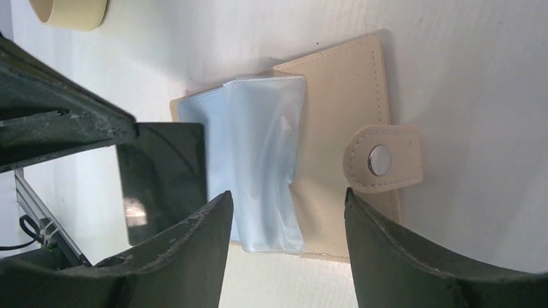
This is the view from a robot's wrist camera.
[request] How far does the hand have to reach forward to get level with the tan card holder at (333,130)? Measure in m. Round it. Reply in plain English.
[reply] Looking down the gripper's axis, the fingertips are behind the tan card holder at (333,130) by 0.03 m.
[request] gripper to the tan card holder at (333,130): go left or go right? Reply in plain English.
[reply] Compared with the jaws, the tan card holder at (333,130) is off to the right.
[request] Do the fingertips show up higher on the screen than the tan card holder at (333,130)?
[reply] No.
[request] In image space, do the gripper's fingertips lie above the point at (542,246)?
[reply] Yes.
